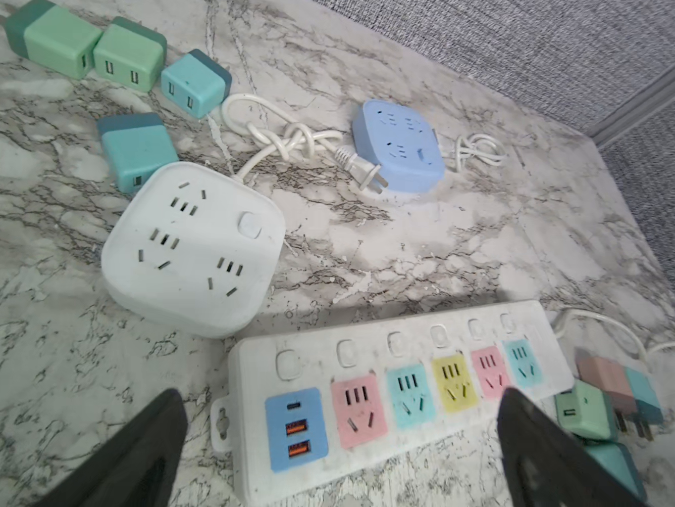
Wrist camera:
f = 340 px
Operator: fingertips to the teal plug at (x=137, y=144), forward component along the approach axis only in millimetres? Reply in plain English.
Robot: Ignoring sideways offset, the teal plug at (x=137, y=144) is ahead of the fingertips along the approach axis by 161 millimeters.
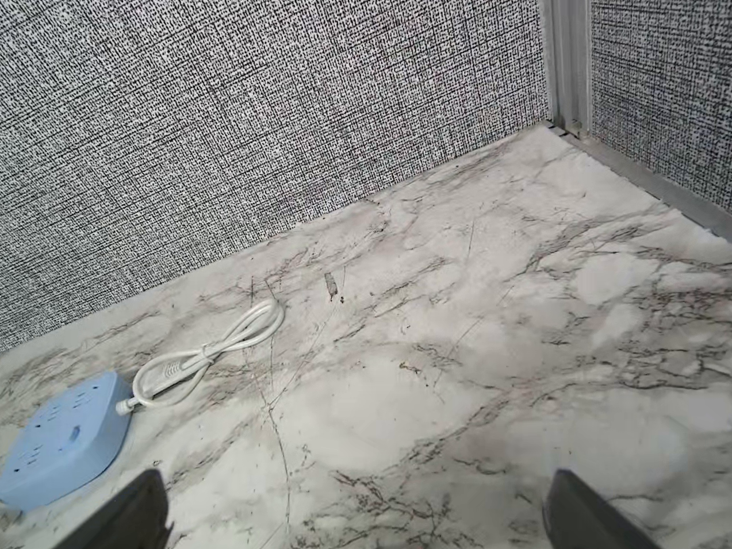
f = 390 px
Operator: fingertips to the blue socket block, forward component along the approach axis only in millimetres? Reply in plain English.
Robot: Ignoring sideways offset, the blue socket block is ahead of the fingertips along the approach axis by 167 millimeters.
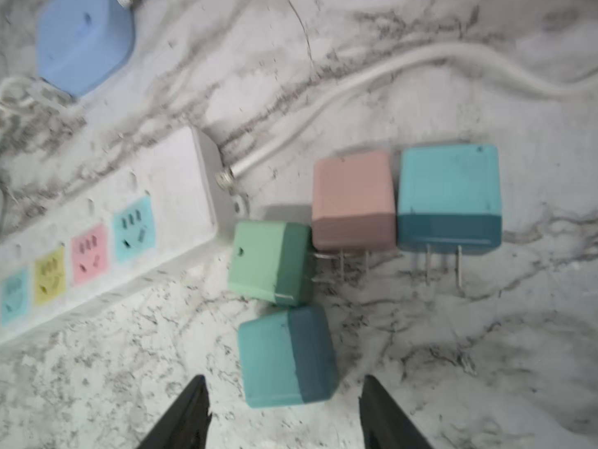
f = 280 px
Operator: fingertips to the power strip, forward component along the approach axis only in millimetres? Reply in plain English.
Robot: Ignoring sideways offset, the power strip is ahead of the fingertips along the approach axis by 105 millimeters.
